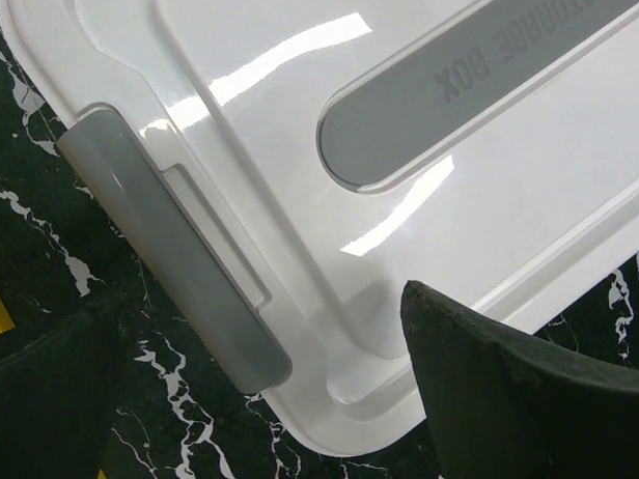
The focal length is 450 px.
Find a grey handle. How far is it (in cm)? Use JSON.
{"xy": [99, 144], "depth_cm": 13.3}
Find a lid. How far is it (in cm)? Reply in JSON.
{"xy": [450, 134], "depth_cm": 16.9}
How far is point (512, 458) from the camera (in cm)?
8.0
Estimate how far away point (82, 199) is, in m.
0.276
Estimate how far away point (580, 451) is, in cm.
6.3
